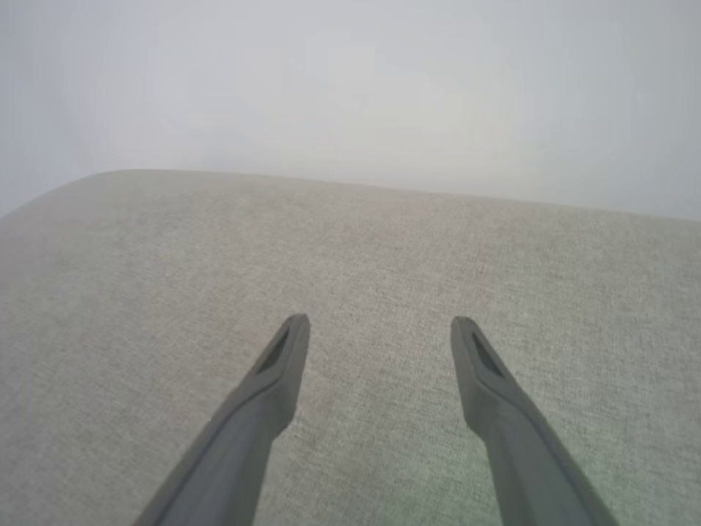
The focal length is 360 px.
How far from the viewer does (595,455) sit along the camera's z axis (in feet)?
0.423

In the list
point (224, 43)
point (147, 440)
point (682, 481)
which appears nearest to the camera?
point (682, 481)

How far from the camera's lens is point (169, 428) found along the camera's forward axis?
6.80 inches

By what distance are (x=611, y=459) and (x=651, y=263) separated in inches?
5.26

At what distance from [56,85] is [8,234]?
466 mm

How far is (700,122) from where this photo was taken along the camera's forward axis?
1.037ft

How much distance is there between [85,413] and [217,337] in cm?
7.2

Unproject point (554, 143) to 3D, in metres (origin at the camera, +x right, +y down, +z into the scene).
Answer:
(0.227, -0.133, 0.386)

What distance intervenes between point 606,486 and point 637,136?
370 mm

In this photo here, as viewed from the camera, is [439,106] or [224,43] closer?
[439,106]

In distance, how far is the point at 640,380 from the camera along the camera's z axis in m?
0.147

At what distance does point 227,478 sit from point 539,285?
189 mm

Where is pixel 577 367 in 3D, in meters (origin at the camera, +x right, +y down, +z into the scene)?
(0.103, 0.047, 0.157)

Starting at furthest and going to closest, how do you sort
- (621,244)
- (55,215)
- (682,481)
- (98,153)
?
(98,153)
(55,215)
(621,244)
(682,481)

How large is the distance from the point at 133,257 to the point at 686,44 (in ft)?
1.664

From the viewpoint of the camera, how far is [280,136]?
0.539m

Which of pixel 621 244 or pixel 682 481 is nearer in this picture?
pixel 682 481

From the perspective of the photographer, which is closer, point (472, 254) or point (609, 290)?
point (609, 290)

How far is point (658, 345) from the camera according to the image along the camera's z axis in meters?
0.158

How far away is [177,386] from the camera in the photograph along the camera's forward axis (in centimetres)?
19.0

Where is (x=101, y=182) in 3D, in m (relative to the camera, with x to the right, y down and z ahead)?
(-0.322, -0.105, 0.485)

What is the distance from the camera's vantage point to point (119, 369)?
0.676 feet

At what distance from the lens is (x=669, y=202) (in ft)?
1.207
